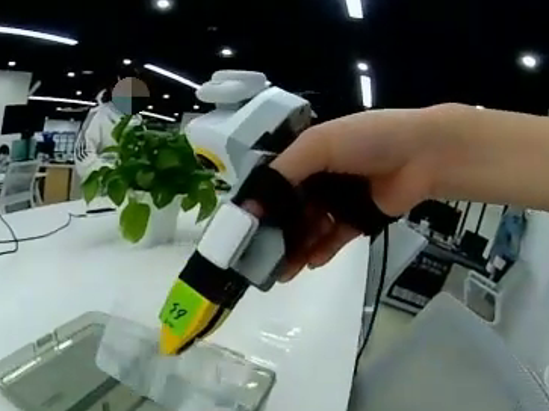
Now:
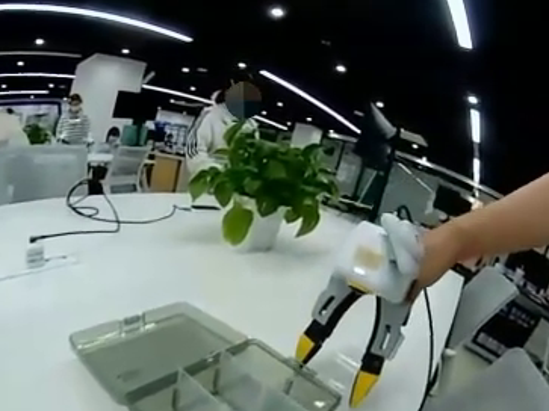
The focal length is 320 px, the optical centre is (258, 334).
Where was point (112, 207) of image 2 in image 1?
[8, 227]
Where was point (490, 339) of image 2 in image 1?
[405, 290]
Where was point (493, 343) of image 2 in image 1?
[409, 294]
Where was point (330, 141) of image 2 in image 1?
hidden
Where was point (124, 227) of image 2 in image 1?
[22, 245]
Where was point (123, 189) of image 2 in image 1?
[17, 207]
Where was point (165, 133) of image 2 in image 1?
[54, 143]
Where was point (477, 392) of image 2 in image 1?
[409, 342]
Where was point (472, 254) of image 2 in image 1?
moved
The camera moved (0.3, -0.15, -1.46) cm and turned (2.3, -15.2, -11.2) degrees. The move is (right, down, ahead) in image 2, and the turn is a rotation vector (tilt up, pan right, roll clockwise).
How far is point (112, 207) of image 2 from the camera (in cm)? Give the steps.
Same point in image 1: (8, 227)
Lens distortion: too large to triangulate
Depth by eye ~ 87.5 cm
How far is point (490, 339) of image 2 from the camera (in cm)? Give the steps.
Same point in image 1: (405, 290)
Lens distortion: too large to triangulate
Depth by eye ~ 235.3 cm
